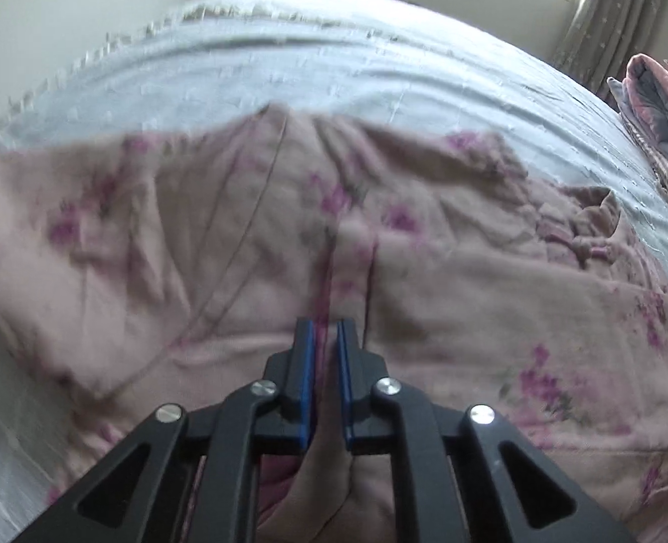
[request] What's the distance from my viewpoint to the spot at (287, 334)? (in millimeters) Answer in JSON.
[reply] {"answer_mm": 120}
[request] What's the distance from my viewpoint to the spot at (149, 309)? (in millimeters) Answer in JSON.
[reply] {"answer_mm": 112}
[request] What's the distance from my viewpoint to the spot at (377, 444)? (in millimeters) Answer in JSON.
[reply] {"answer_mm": 68}
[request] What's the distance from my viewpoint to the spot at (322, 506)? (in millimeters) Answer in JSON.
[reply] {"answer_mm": 85}
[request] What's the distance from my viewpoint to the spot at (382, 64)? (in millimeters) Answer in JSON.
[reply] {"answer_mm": 370}
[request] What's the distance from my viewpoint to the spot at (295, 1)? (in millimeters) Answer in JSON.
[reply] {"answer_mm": 581}
